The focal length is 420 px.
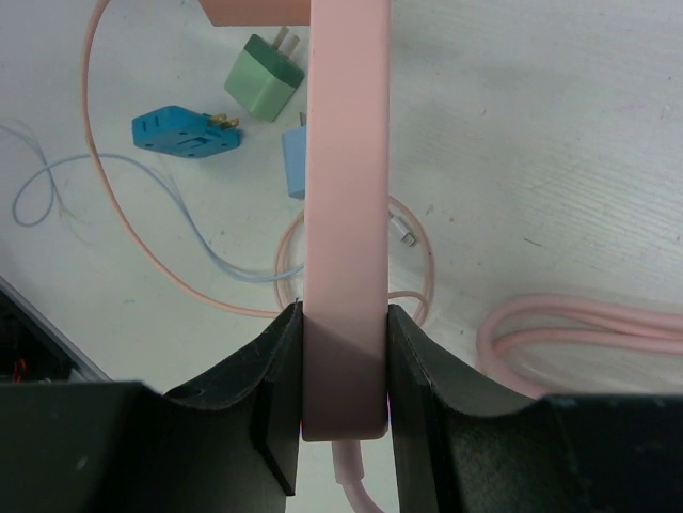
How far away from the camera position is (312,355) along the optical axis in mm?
96

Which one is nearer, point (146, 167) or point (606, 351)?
point (606, 351)

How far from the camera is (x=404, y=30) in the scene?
0.267 meters

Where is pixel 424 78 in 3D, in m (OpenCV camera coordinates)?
(0.047, -0.116, 0.262)

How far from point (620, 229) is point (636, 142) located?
45 millimetres

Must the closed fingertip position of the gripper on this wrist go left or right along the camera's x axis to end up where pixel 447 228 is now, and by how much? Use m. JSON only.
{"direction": "right", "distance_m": 0.061}

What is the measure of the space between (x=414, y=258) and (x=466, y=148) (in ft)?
0.241

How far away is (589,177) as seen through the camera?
222 millimetres

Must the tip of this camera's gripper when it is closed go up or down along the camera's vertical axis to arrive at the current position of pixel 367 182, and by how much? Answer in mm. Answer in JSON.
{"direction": "up", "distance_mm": 42}

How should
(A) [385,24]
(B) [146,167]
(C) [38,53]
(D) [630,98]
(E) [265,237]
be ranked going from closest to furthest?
(A) [385,24], (D) [630,98], (E) [265,237], (B) [146,167], (C) [38,53]

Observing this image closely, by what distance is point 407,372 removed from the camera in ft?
0.286

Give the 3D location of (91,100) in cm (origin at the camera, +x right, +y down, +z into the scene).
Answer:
(-26.0, -16.3, 41.6)

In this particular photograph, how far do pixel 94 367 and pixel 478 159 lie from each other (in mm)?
411

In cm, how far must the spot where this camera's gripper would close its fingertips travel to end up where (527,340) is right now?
13.6

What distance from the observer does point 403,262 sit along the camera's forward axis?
27.0 cm

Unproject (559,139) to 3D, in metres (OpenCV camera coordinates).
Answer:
(0.115, -0.068, 0.228)

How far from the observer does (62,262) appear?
44.4 cm

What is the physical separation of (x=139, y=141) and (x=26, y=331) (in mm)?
307

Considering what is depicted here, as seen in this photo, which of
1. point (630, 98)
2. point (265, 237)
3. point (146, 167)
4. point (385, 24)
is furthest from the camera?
point (146, 167)

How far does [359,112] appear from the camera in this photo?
0.423 feet

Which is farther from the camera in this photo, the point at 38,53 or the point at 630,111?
the point at 38,53

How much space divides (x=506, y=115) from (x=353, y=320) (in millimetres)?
177

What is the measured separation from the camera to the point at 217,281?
0.342 metres

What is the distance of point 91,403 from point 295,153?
10.02 inches

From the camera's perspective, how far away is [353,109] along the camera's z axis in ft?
0.424

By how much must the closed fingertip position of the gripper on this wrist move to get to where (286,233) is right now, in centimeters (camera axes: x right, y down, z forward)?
(-4.5, -4.0, 16.1)
